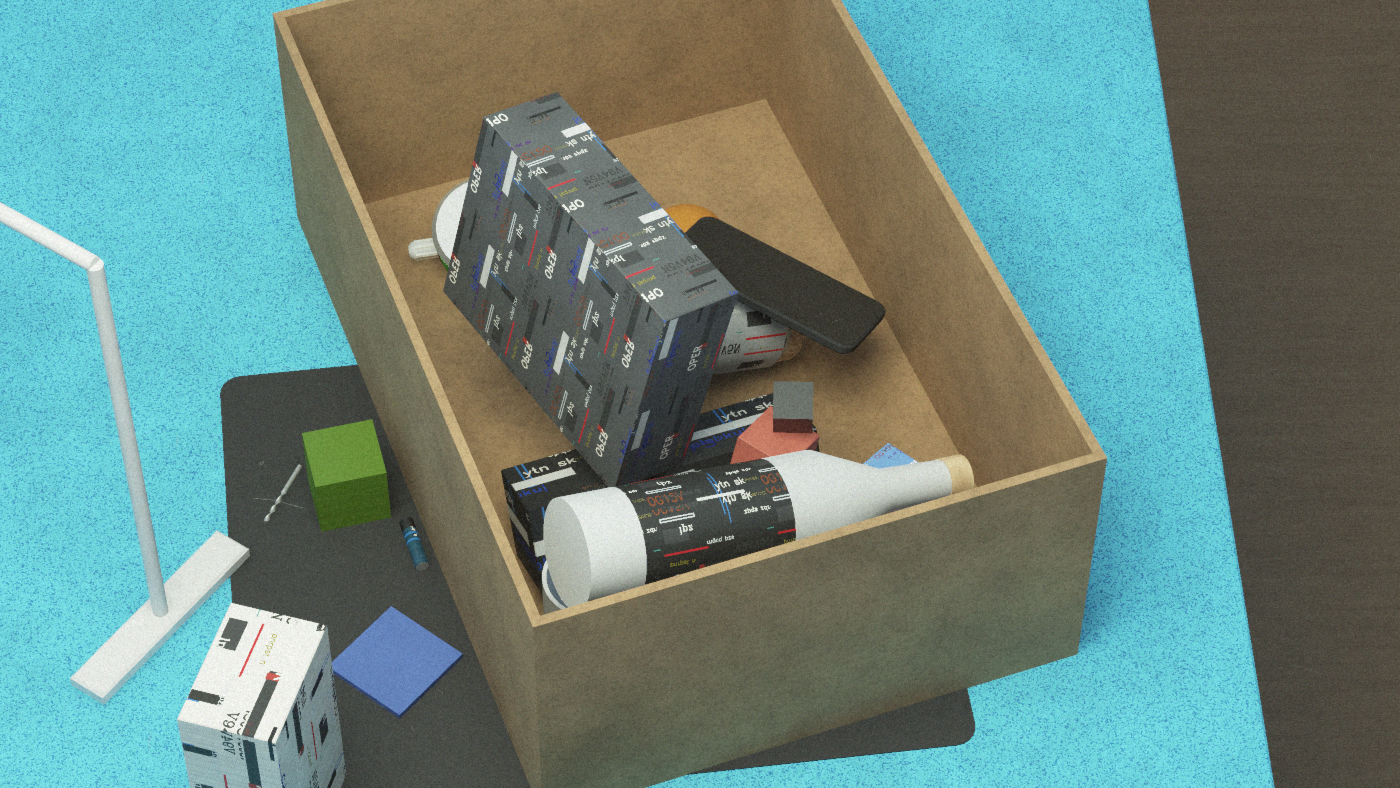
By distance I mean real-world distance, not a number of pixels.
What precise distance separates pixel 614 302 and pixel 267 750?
382 mm

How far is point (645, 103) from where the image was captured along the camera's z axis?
2.745 m

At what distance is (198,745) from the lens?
7.224 ft

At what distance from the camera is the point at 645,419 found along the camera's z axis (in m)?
2.346

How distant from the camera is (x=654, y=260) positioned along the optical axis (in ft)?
7.561

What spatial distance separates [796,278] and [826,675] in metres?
0.348

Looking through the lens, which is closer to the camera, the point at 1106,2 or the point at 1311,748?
the point at 1106,2

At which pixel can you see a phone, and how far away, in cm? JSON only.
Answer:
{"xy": [788, 287], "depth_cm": 253.8}

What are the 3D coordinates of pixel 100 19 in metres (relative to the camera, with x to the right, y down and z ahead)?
(-0.497, -0.311, 2.852)

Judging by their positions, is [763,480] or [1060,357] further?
[1060,357]

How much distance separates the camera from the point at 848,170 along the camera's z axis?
2626mm

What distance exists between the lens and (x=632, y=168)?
274.1cm

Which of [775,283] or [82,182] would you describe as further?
[82,182]

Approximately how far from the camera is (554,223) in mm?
2337

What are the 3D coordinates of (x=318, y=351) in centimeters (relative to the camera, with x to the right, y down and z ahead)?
(-29.1, -3.2, 261.8)

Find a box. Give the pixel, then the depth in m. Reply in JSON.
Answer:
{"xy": [587, 290], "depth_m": 2.332}

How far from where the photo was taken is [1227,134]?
3924mm

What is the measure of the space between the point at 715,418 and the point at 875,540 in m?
0.271

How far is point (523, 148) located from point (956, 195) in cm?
49.7
